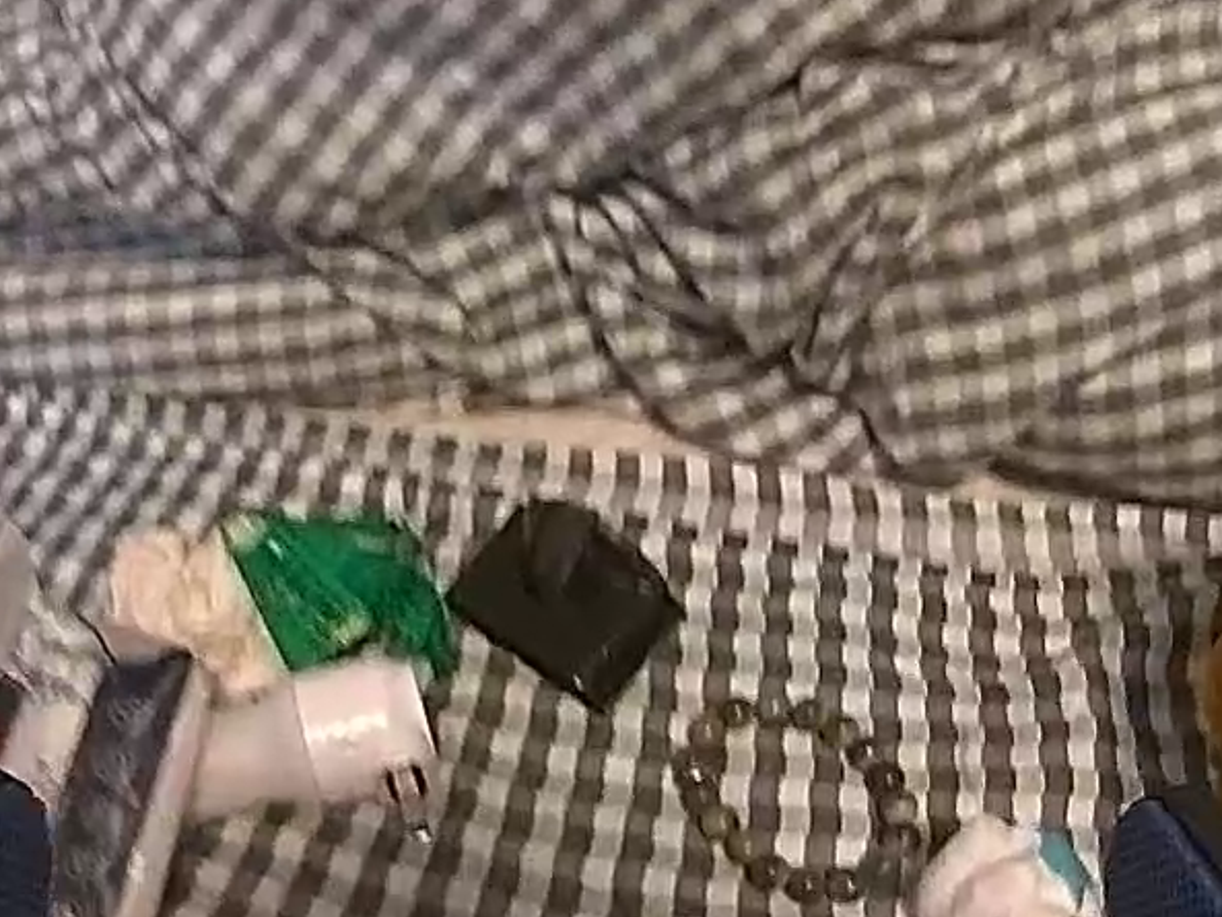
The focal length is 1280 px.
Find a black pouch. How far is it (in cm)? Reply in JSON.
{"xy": [567, 610], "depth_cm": 40.7}
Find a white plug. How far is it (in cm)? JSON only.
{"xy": [330, 744], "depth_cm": 35.8}
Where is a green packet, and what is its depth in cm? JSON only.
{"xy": [341, 600], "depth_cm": 40.0}
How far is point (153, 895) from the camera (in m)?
0.324
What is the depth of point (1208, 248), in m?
0.399
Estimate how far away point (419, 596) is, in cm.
41.6
